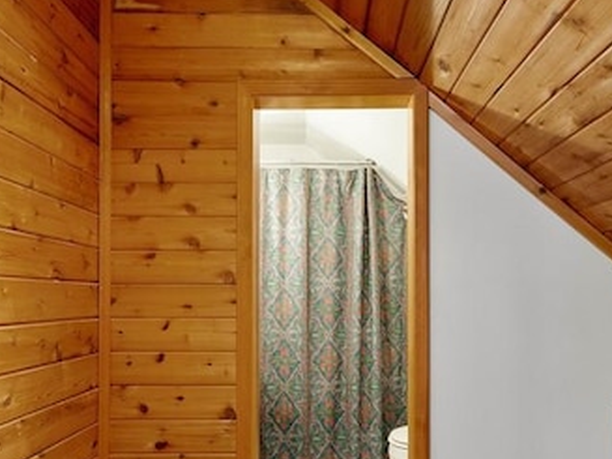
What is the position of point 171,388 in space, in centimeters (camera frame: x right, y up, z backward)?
(-51, -61, -231)

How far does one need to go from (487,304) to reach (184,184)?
1246mm

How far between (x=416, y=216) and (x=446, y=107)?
0.43 meters

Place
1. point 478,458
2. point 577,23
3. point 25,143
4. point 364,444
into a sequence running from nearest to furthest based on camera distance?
point 577,23 → point 25,143 → point 478,458 → point 364,444

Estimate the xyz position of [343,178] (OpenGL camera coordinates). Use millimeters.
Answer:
(240, 308, -3866)

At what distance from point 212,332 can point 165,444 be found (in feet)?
1.50

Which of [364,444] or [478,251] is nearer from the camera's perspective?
[478,251]

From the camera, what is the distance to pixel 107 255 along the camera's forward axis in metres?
2.35

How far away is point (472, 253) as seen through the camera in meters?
2.32

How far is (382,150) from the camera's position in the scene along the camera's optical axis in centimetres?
365

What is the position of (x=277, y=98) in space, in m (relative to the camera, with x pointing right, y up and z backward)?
(-0.10, 0.49, -2.41)

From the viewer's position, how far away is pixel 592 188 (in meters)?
2.10

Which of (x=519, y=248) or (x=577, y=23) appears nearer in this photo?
(x=577, y=23)

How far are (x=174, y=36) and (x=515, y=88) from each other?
1290 mm

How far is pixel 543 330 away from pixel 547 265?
25cm

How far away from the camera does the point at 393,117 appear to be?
131 inches

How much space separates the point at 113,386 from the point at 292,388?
157 centimetres

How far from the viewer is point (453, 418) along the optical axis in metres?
2.25

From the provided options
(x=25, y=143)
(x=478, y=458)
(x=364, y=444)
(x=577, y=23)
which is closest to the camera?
(x=577, y=23)

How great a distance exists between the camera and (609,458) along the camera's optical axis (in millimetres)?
2231

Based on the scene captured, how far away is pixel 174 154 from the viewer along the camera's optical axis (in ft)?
7.85

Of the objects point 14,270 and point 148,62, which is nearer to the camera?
point 14,270

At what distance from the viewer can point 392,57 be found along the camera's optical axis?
2379mm
